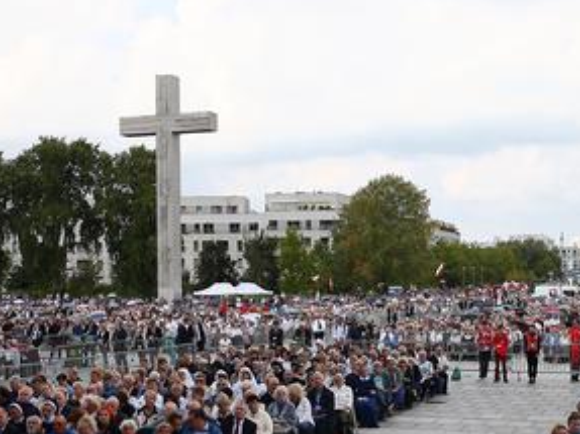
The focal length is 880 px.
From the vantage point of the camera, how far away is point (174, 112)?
45119mm

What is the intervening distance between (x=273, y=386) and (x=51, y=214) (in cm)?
6878

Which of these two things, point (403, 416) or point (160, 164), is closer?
point (403, 416)

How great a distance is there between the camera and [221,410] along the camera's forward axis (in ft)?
39.4

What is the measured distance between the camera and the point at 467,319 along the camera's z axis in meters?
37.1

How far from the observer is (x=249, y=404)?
39.3ft

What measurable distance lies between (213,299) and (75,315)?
13468mm

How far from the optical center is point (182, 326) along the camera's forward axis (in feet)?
98.9

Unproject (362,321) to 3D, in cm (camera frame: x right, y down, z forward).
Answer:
(305, 440, 3659)

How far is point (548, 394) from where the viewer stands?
2095 cm

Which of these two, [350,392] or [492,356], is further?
[492,356]

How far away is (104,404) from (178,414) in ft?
3.21

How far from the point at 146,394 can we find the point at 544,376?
15410 mm

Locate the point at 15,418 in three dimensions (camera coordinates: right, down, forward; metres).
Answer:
(-3.25, 2.41, 10.66)

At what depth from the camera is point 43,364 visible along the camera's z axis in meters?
25.4

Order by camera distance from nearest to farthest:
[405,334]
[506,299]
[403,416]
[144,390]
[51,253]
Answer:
[144,390] → [403,416] → [405,334] → [506,299] → [51,253]

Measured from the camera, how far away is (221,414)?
12.0m

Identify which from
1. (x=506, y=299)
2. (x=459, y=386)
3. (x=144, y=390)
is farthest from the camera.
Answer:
(x=506, y=299)

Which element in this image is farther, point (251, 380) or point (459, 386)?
point (459, 386)

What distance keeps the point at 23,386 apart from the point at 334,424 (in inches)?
202

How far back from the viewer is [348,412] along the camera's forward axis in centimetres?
1531

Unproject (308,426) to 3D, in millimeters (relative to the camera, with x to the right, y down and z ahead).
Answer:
(290, 3306, 13740)

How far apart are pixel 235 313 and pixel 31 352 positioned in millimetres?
14585
